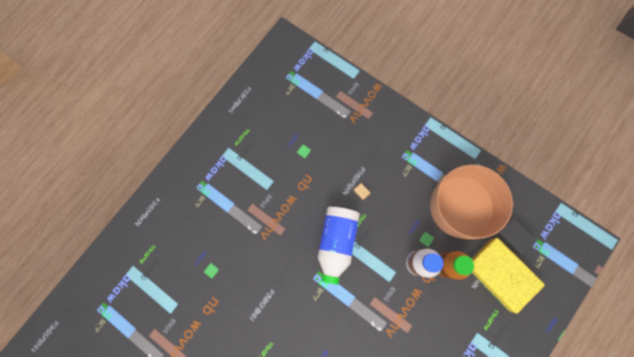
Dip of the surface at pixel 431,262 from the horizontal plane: 0 deg
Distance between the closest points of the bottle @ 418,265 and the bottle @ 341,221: 101 millimetres
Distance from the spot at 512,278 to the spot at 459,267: 136 millimetres
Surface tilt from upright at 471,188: 90 deg
